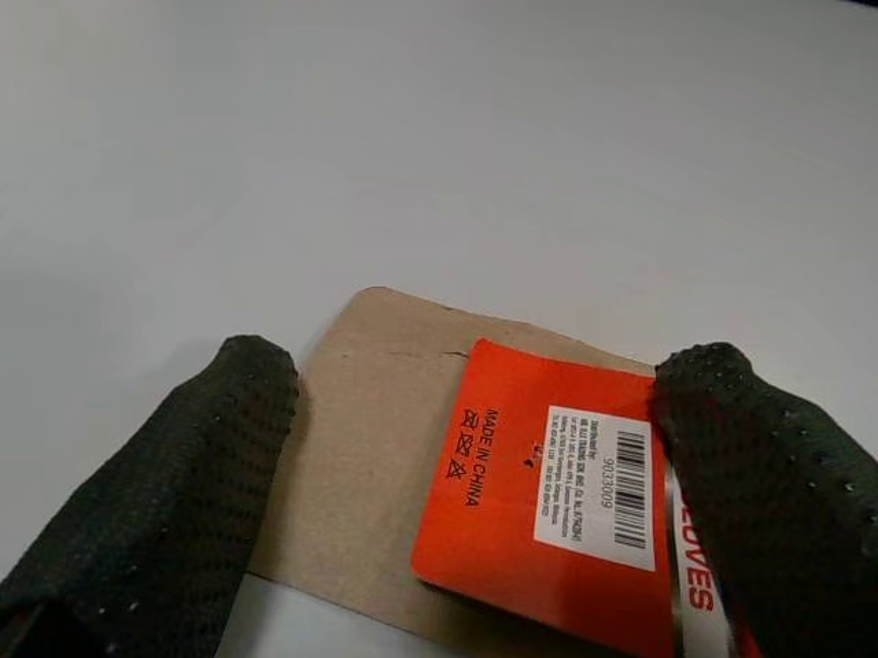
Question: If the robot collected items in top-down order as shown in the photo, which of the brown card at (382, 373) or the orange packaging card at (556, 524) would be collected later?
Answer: the orange packaging card

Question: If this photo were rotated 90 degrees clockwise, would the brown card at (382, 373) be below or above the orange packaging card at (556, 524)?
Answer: above

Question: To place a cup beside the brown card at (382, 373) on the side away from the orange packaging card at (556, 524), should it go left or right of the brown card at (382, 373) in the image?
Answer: left

